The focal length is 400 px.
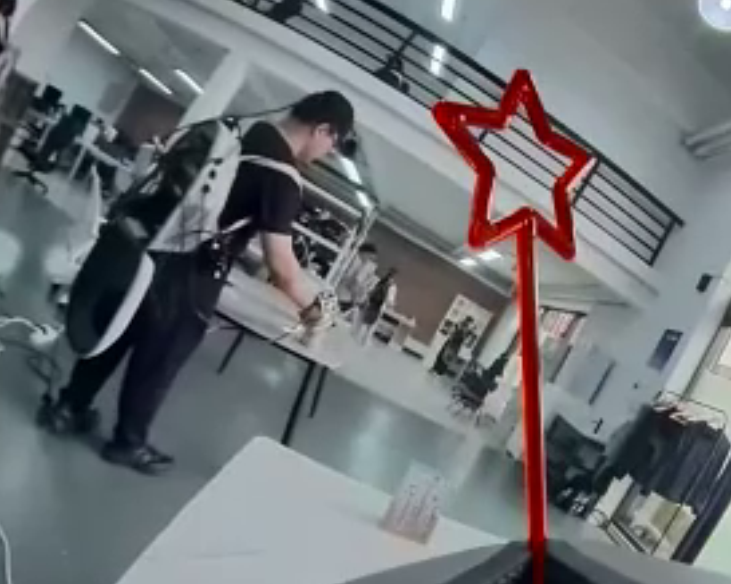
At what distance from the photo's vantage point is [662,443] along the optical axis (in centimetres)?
243.7

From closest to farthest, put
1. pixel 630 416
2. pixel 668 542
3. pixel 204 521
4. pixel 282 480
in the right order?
pixel 204 521
pixel 282 480
pixel 668 542
pixel 630 416

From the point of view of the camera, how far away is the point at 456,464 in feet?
10.762

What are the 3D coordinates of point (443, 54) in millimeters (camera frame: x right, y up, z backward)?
(718, 2744, -4413)

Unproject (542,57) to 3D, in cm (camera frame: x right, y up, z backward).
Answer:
(185.5, 285.9, -421.7)

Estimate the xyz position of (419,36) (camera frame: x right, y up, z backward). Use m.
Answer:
(0.419, 2.888, -4.332)

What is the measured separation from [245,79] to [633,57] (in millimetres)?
4506

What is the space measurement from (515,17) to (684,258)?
3.557 meters

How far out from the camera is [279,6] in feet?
15.425

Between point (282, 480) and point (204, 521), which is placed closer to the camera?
point (204, 521)

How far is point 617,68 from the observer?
4070 mm

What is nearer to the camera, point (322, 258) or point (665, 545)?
point (665, 545)

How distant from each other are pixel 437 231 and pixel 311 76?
2.631 meters

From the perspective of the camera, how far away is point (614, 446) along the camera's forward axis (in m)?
3.026

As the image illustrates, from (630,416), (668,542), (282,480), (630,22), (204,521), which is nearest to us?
(204,521)

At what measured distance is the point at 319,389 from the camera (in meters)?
2.912

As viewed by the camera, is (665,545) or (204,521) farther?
(665,545)

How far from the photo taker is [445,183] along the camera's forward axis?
4.515 m

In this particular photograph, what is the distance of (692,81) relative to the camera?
3.763 meters

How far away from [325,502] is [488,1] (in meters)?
5.582

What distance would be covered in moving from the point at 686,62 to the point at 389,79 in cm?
368.5

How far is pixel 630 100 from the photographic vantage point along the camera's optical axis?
13.398 ft

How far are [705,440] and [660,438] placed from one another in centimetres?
41.4
